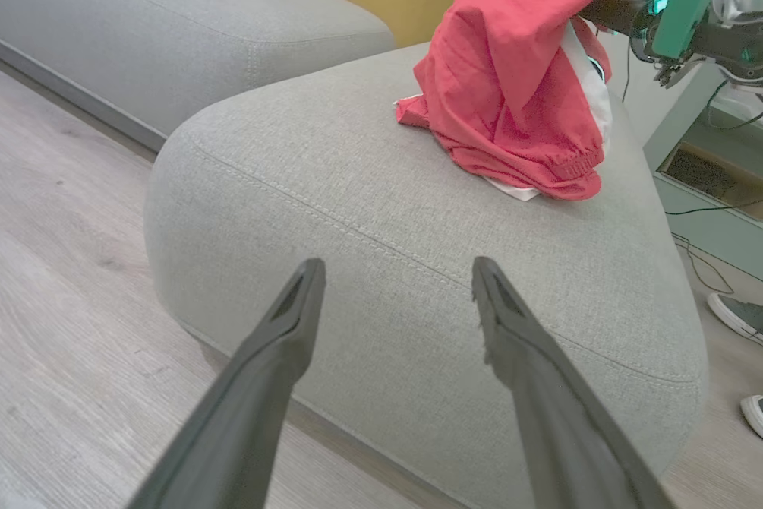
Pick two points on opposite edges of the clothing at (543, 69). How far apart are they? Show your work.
Physical span ~ 16.3 cm
Edges: (433, 38), (605, 88)
Span in the image = sqrt((605 - 433)**2 + (88 - 38)**2) = 179 px
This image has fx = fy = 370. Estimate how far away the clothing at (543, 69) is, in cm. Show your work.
Distance from the camera = focal length * physical span / span in the image = 370 * 16.3 / 179 = 33.7 cm
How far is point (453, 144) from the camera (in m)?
0.373
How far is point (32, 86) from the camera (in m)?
0.858
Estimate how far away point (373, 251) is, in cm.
29.5
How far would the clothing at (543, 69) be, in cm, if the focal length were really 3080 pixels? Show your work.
Distance from the camera = focal length * physical span / span in the image = 3080 * 16.3 / 179 = 280.5 cm
